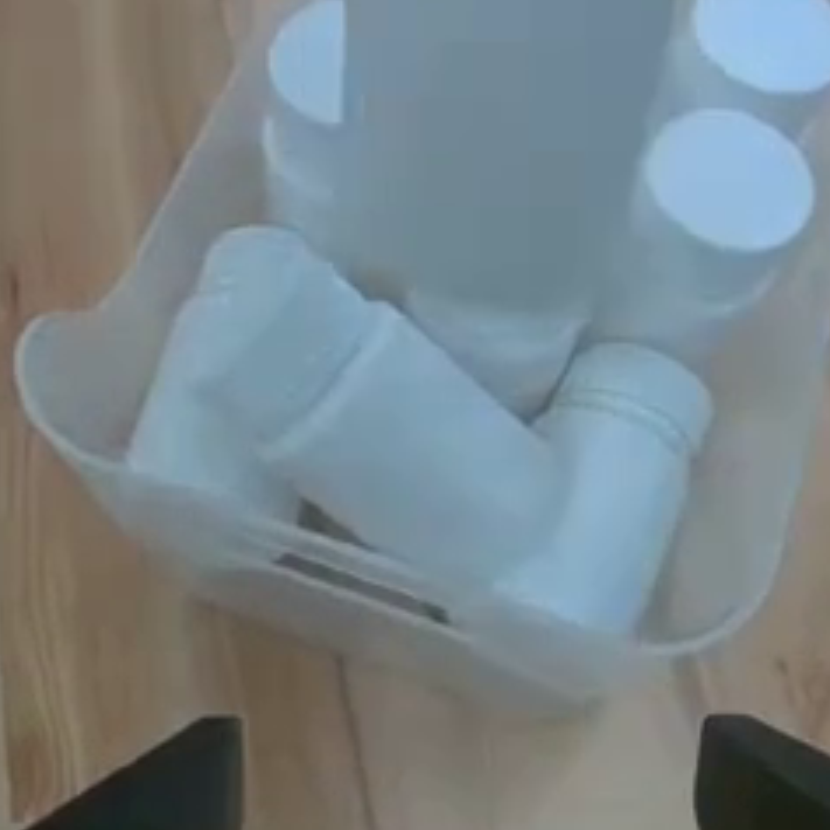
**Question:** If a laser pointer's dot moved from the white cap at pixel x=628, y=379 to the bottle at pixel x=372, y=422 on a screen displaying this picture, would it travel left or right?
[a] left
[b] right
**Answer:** a

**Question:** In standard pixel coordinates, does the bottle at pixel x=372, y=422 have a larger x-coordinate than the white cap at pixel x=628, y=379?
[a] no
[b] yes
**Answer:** a

